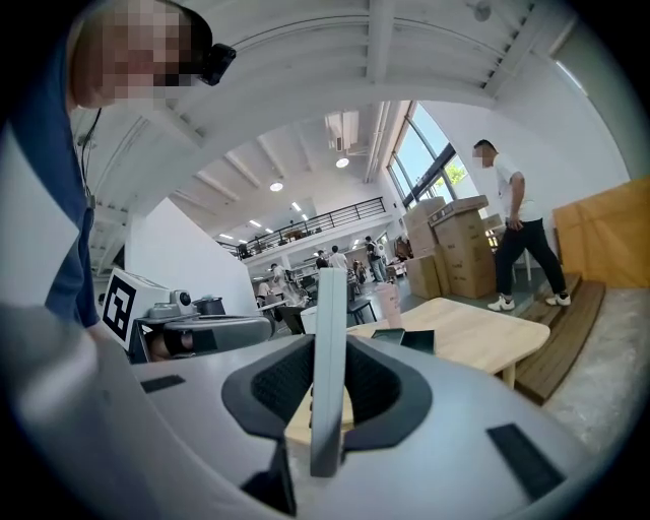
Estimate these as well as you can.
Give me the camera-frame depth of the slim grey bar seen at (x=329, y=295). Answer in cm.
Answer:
10.1
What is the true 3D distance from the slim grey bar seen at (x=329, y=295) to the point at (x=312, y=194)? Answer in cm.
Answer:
665.3
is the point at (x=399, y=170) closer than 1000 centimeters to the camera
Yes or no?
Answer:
Yes
